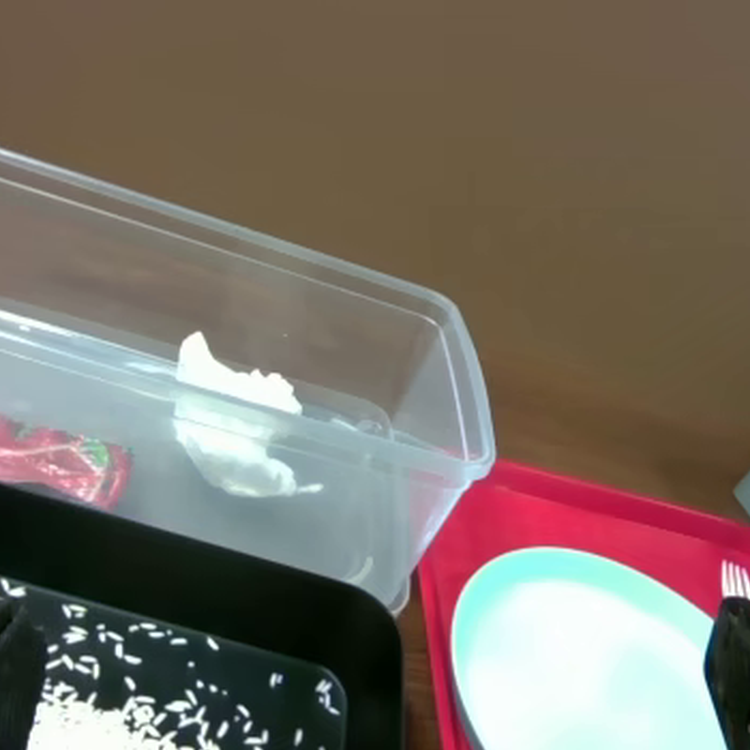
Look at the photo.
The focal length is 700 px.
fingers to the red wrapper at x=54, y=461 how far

It's 27.0 centimetres.

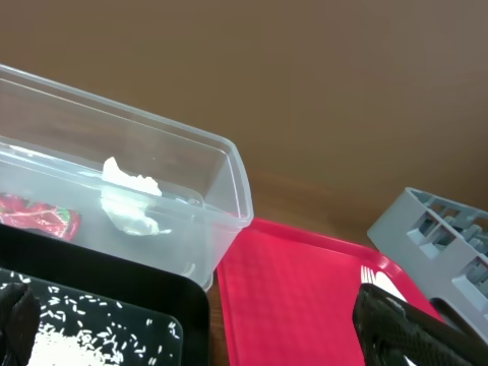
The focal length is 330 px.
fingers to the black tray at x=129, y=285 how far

It's 20.4 centimetres.

